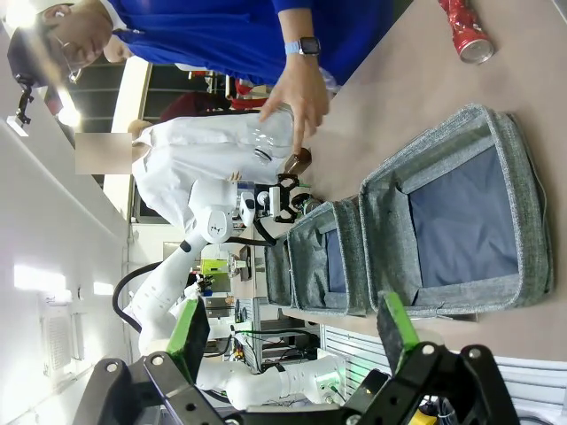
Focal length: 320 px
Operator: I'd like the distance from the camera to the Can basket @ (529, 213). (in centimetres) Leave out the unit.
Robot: 24.8
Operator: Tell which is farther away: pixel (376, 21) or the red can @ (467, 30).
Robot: pixel (376, 21)
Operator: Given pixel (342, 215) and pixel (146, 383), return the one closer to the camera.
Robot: pixel (146, 383)
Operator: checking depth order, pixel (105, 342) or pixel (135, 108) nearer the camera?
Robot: pixel (105, 342)
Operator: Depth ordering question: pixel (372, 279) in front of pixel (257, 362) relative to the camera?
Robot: yes
